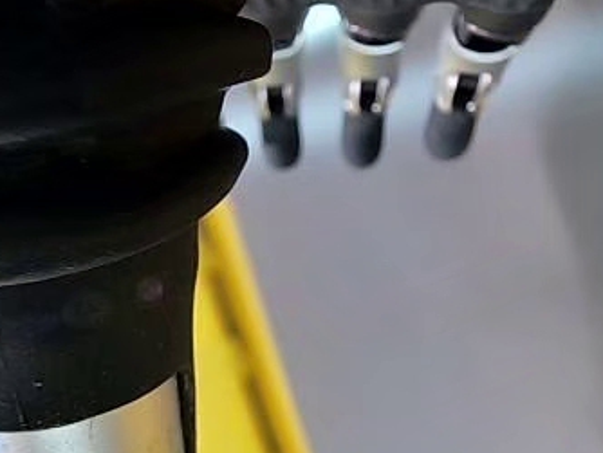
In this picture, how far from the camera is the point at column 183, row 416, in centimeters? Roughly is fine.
roughly 7 cm

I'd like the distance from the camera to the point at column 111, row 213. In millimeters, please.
roughly 55 mm

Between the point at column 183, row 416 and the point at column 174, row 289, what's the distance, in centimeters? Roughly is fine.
roughly 2 cm

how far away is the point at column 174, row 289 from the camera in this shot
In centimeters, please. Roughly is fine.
roughly 7 cm

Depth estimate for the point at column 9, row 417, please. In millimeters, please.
roughly 62 mm

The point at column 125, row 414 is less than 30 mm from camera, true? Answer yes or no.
no

